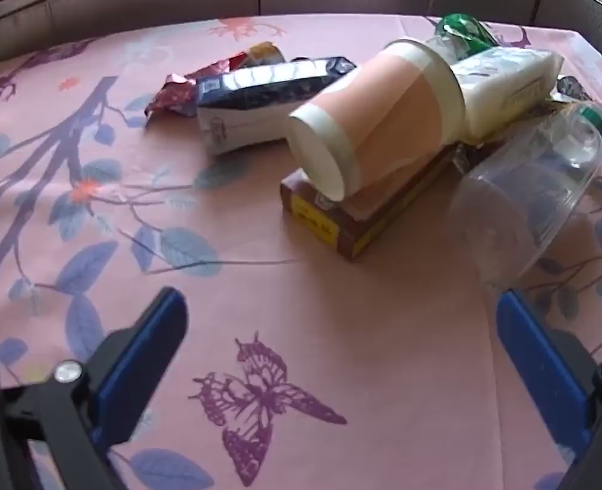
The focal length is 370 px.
### Need to know if pixel (481,171) is further from the camera than pixel (109,246).
no

### Need to know the nearer one: pixel (351,336) or pixel (172,49).
pixel (351,336)

### what depth is pixel (253,402) at
7.0 in

